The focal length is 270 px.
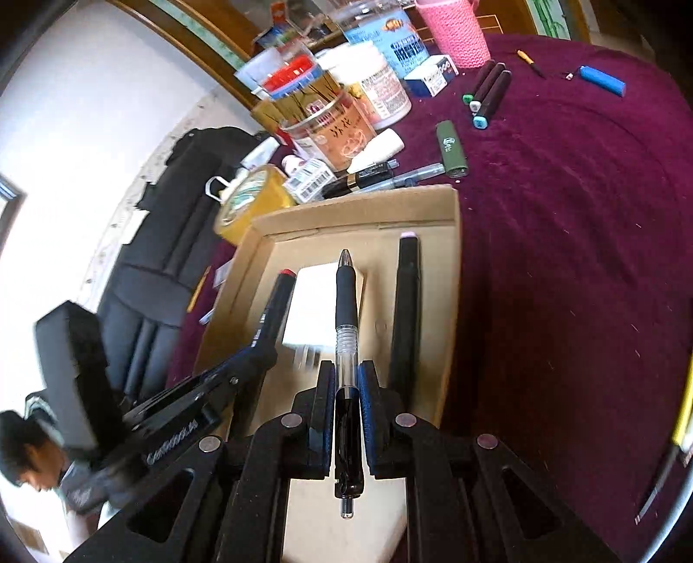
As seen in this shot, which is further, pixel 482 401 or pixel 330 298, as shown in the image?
pixel 330 298

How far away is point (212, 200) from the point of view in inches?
42.13

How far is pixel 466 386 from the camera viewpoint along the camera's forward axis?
133 mm

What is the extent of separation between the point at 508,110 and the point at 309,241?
261 millimetres

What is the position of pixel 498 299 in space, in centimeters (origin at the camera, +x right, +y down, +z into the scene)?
(9.5, 0.0, 14.2)

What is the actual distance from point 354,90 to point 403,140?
82 mm

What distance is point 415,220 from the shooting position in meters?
0.183

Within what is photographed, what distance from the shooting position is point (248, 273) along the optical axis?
0.262 metres

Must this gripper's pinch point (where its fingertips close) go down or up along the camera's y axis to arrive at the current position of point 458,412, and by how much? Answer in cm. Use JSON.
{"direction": "down", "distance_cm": 2.7}

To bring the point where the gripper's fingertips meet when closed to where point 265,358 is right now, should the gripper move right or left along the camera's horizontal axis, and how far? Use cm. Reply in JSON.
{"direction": "left", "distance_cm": 5.2}

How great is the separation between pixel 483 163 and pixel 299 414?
0.229 m

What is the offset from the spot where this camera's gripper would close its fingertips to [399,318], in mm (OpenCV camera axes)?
(34, -24, 32)

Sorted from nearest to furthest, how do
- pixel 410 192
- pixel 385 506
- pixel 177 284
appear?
pixel 385 506 < pixel 410 192 < pixel 177 284

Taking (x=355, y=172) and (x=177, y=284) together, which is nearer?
(x=355, y=172)

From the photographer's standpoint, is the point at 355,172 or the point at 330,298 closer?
the point at 330,298

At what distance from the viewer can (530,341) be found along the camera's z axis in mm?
122

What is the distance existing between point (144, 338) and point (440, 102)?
3.971 feet

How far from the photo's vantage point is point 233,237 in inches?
11.47

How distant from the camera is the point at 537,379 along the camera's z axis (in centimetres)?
11.1

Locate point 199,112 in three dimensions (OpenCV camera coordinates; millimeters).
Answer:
(-875, -1146, 1163)

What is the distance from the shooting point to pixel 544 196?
0.143 meters

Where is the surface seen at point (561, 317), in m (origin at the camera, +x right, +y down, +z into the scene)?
(0.127, 0.011, 0.115)

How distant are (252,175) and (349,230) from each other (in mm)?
188

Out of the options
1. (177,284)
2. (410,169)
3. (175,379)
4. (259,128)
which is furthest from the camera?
(259,128)

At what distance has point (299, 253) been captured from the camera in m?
0.251

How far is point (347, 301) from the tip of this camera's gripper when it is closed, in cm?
3.8

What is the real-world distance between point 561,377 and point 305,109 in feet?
0.956
